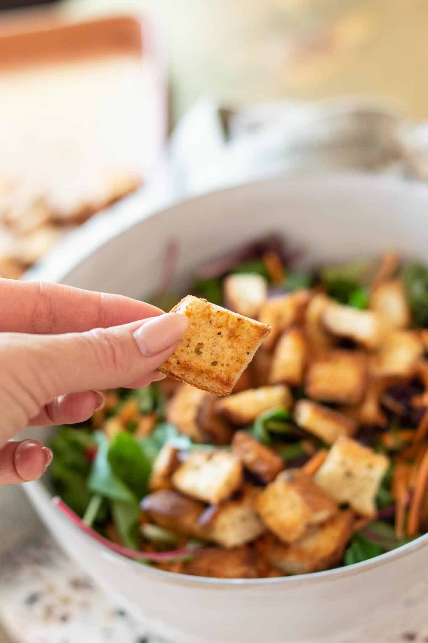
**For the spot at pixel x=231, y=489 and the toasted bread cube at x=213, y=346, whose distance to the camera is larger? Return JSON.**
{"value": "spot at pixel x=231, y=489"}

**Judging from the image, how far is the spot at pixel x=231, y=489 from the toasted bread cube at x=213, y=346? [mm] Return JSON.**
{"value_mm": 63}

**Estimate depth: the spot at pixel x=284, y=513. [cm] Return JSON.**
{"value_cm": 24.9}

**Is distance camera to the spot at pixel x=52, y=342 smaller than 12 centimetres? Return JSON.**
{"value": false}

